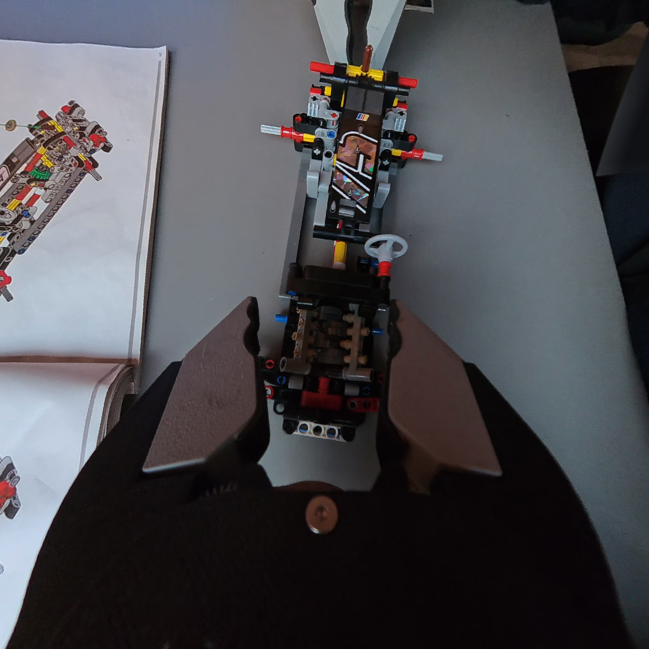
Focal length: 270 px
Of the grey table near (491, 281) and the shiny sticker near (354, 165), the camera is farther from the grey table.
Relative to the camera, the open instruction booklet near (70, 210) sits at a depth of 18.7 cm.
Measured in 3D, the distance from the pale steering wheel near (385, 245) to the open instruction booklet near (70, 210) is 21.5 cm.
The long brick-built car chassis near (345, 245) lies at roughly 17.8 cm from the camera.
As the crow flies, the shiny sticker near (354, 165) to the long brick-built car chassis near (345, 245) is 4.8 cm.
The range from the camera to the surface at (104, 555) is 4.8 cm.
